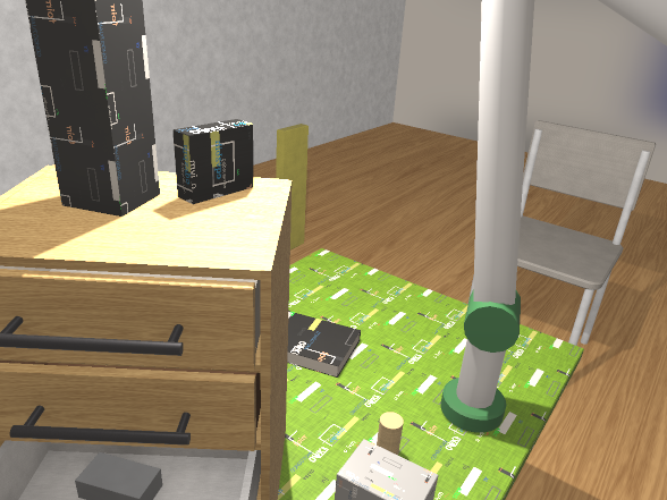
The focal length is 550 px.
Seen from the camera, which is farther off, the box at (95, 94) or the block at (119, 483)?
The block sits farther back.
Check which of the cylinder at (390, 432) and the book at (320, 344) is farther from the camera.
I think the book.
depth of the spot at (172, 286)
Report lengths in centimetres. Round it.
Roughly 47 cm.
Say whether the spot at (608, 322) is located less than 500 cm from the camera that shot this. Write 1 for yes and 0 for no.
1
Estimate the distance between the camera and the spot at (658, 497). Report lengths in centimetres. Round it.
158 cm or so.
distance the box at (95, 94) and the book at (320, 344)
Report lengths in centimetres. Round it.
~64 cm
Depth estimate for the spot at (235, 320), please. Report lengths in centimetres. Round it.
Roughly 48 cm from the viewpoint.
